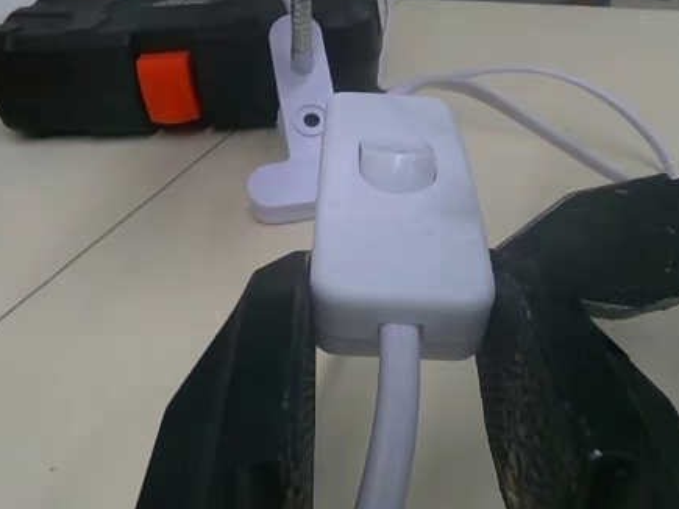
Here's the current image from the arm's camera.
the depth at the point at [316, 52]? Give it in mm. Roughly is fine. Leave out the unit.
293

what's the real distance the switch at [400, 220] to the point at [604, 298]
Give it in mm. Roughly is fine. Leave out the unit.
51

